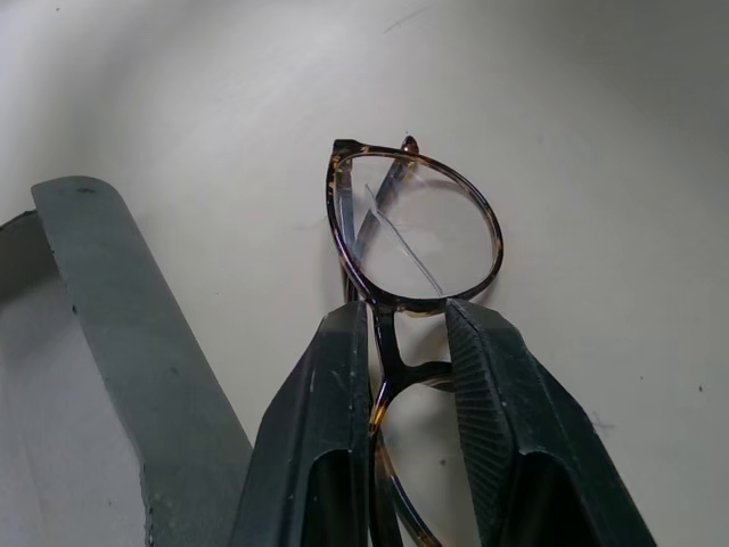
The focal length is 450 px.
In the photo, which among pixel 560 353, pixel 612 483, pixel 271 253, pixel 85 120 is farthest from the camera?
pixel 85 120

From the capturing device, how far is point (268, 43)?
0.597 ft

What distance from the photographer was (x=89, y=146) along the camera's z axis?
7.40 inches

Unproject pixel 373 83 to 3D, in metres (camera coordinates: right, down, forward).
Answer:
(0.003, -0.068, 0.157)

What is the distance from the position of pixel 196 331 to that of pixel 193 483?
2.25 inches

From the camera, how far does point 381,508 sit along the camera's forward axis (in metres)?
0.095

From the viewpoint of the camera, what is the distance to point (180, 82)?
187 mm

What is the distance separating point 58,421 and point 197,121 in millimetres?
116

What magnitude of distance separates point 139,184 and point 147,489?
0.124 metres

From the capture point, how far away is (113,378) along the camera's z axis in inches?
3.77

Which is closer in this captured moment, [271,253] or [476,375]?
[476,375]

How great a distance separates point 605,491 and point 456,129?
111 millimetres

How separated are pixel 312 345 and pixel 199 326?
6.9 centimetres

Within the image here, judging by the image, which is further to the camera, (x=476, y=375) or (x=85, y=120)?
(x=85, y=120)

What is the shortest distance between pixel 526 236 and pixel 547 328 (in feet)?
0.084

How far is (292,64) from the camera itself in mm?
173

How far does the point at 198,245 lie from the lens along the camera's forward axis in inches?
5.83

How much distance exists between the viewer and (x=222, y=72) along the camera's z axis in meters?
0.183

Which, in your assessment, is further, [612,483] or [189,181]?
[189,181]

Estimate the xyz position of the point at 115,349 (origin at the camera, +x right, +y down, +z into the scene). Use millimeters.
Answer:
(-56, 16, 101)

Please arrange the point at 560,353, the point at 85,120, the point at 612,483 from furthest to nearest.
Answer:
the point at 85,120 > the point at 560,353 > the point at 612,483

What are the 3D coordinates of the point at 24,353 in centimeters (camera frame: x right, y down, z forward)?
(-11.6, 2.6, 15.2)

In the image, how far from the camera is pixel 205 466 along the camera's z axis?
0.294 feet
